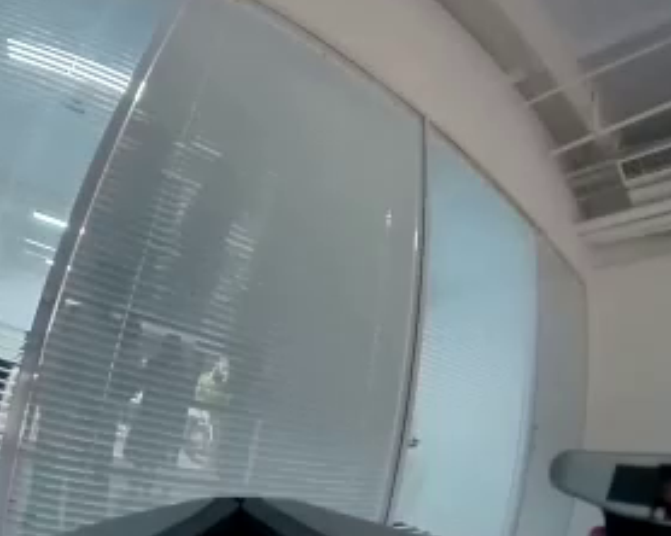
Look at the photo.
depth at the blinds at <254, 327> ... 3.0 ft.
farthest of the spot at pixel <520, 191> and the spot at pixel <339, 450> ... The spot at pixel <520, 191>.
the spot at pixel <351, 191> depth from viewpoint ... 4.1 ft.
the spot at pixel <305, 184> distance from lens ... 3.7 ft.
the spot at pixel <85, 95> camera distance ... 2.4 ft.
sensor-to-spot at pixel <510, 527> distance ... 5.5 ft.
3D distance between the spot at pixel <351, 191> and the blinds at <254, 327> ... 2.0 ft.
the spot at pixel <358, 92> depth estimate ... 4.7 ft.
